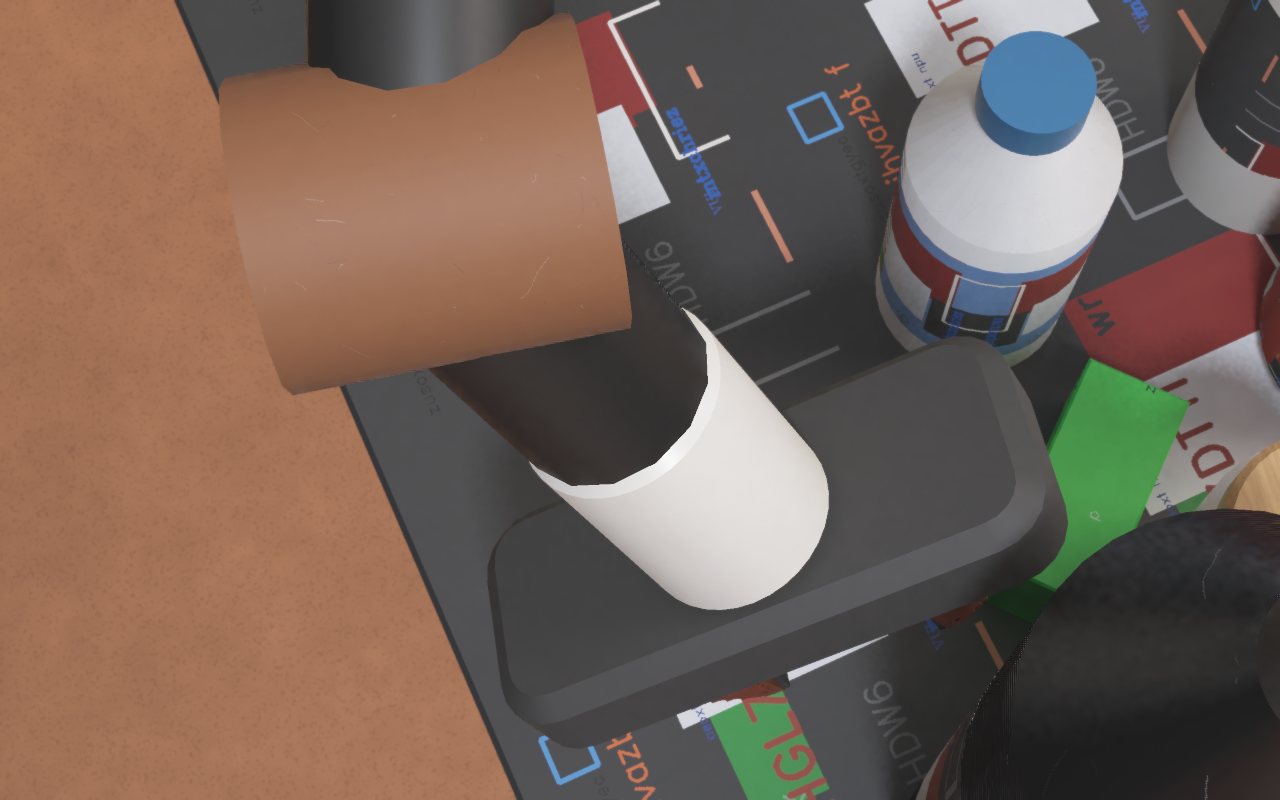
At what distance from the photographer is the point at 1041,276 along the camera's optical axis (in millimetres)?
580

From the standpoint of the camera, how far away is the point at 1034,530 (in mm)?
435

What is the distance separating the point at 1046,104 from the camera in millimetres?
529

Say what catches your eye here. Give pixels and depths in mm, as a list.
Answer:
- box (1100, 471): 598 mm

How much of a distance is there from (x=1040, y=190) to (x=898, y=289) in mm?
86

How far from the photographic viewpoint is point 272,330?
338mm

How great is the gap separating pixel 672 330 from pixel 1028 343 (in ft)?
0.887

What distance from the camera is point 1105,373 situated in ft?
1.995

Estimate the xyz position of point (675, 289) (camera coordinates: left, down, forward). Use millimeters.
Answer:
(-12, -36, 665)

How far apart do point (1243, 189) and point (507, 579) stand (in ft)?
0.960

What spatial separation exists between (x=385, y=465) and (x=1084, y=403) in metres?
0.217

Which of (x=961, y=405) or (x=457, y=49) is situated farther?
(x=961, y=405)

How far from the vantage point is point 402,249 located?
0.334 m

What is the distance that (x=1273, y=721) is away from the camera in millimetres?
322

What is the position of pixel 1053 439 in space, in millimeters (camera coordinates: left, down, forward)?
(-122, 12, 602)

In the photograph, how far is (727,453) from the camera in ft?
1.349

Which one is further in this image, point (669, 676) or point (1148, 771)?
point (669, 676)
